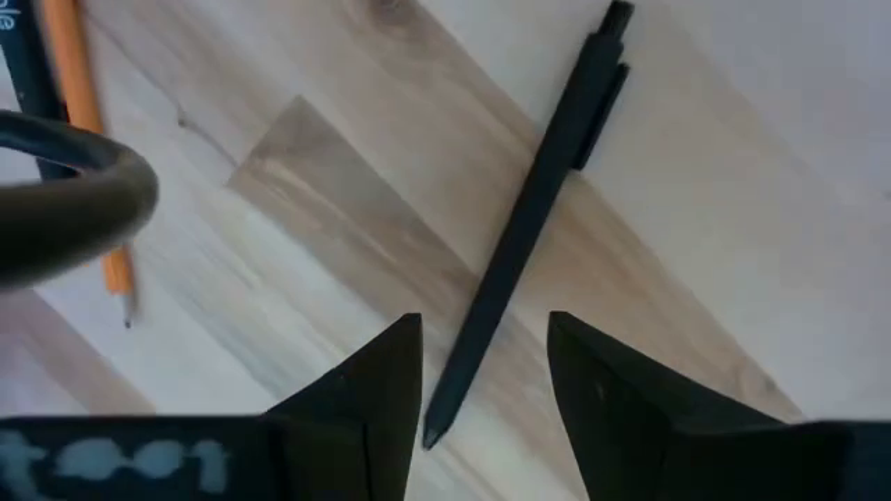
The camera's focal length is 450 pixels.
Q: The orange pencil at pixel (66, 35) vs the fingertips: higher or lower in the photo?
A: In the photo, the orange pencil at pixel (66, 35) appears higher than the fingertips.
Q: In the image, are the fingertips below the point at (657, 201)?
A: Yes.
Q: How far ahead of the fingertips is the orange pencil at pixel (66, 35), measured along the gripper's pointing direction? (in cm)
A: About 6.0 centimetres.
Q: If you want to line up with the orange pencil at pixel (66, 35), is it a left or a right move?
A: It's left for the orange pencil at pixel (66, 35).
